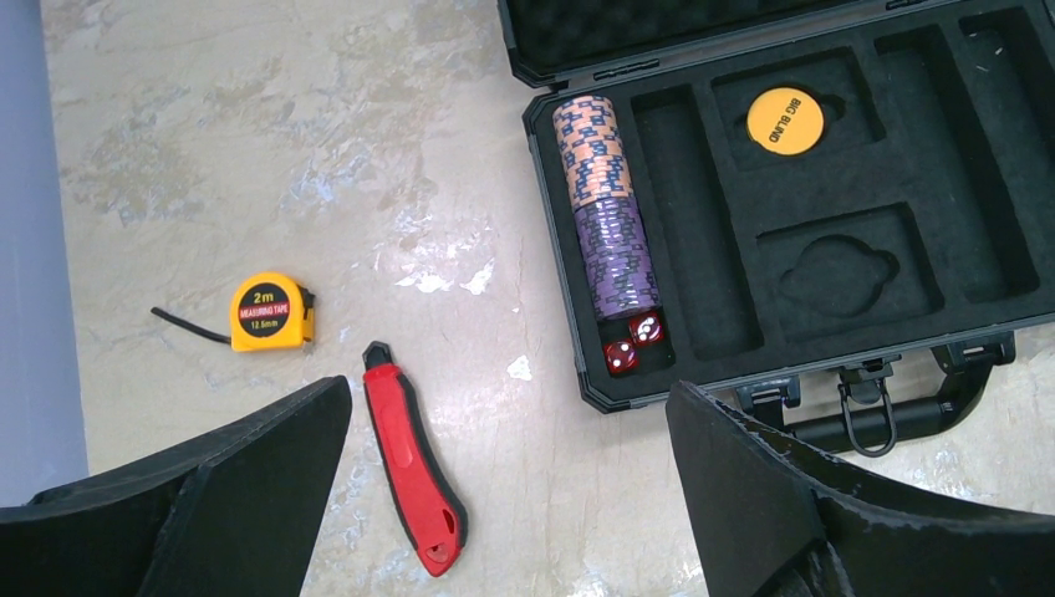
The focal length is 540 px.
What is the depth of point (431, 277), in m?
0.394
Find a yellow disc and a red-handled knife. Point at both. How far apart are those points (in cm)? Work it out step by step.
Yellow disc: pixel (785, 121), depth ~ 34.7 cm
Red-handled knife: pixel (413, 479), depth ~ 35.2 cm
Gap in the image plane ~ 33.7 cm
Depth gap = 35.2 - 34.7 = 0.5 cm
Total distance = sqrt(gap in the image plane**2 + depth gap**2) = sqrt(33.7**2 + 0.5**2) = 33.7 cm
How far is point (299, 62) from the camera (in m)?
0.437
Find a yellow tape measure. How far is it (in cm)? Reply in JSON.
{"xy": [264, 311], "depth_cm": 38.2}
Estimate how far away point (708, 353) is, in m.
0.322
